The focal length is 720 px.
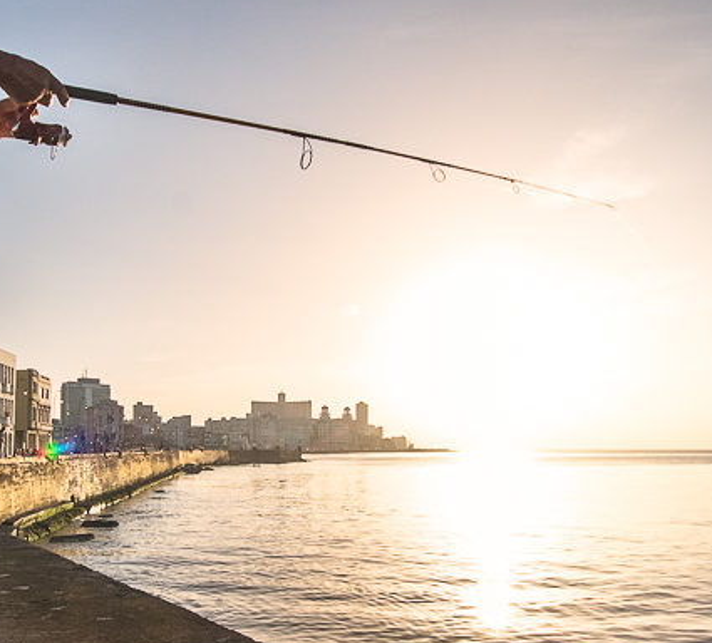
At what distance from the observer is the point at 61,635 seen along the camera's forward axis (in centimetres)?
206

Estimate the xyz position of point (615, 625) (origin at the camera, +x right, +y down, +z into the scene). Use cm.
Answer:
(287, 342, 806)

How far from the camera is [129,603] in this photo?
2.54 m

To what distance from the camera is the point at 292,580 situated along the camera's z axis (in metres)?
10.3

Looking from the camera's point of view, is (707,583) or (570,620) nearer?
(570,620)

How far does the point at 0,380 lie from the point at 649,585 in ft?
200

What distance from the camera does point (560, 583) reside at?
11.1 m

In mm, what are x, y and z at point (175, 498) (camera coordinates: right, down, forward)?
(-8761, 8583, 33167)

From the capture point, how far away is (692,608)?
30.1 feet

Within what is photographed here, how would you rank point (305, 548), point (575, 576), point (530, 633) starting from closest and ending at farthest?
point (530, 633) < point (575, 576) < point (305, 548)

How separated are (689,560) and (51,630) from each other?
1426 cm

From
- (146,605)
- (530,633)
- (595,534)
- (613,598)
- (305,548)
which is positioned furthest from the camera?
(595,534)

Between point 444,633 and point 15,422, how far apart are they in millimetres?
72335

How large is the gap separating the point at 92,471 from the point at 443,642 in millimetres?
25655

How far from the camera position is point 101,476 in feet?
102

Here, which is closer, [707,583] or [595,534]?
[707,583]

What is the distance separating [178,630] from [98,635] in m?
0.25

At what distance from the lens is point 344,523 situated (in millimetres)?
20633

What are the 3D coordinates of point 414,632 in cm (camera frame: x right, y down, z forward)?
(60, 324, 726)

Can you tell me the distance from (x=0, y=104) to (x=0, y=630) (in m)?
1.98

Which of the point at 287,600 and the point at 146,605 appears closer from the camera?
the point at 146,605

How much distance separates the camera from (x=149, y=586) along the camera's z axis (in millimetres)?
9717

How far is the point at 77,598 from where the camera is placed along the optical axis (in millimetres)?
2602
